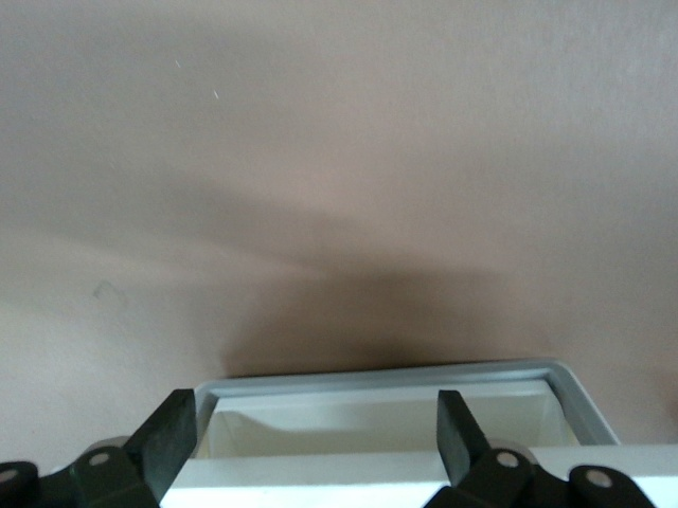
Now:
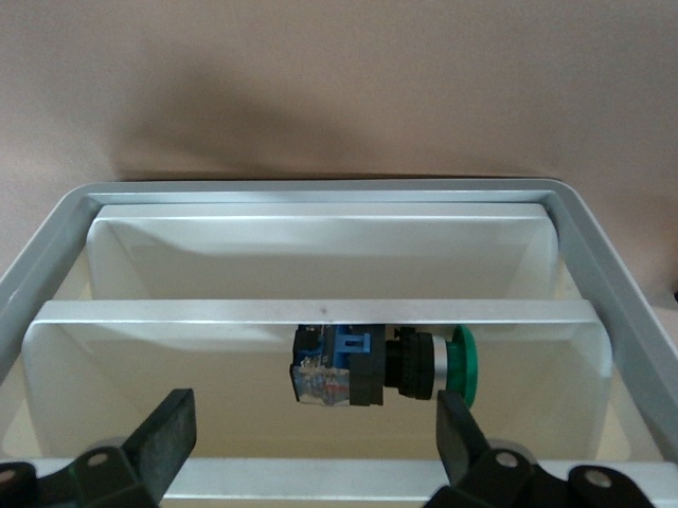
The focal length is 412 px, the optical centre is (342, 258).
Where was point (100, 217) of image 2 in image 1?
[217, 408]
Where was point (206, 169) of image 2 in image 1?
[291, 366]
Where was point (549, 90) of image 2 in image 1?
[529, 304]
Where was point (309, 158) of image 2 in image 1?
[366, 355]
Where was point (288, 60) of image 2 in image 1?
[351, 298]
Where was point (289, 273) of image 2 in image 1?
[354, 443]
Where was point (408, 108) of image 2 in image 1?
[434, 320]
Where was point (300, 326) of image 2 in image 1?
hidden
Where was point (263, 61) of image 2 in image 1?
[334, 300]
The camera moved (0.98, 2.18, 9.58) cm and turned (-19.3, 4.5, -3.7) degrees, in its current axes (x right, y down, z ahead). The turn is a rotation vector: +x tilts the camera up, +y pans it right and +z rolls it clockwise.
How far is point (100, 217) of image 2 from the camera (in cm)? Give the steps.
Match in image 1: (217, 408)
Lens distortion: small
Without the rotation = (217, 408) rotated by (19.3, -4.5, 3.7) degrees = (184, 256)
Shift in x = 184 - 100 = 84 px
Pixels from centre = 184 - 342 = -158 px
Depth = (focal length * move right - pixels from centre * move ahead) / shift = (412 * 0.98 - (-158) * 9.58) / 84 = (403.76 - (-1513.64)) / 84 = 1917.4 / 84 = 22.8 cm
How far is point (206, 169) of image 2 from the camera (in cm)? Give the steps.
Match in image 1: (291, 366)
Lens distortion: small
Without the rotation = (291, 366) rotated by (19.3, -4.5, 3.7) degrees = (257, 221)
Shift in y = 221 - 169 = 52 px
Pixels from centre = 221 - 258 = -37 px
Depth = (focal length * move down - pixels from centre * move ahead) / shift = (412 * 2.18 - (-37) * 9.58) / 52 = (898.16 - (-354.46)) / 52 = 1252.62 / 52 = 24.1 cm
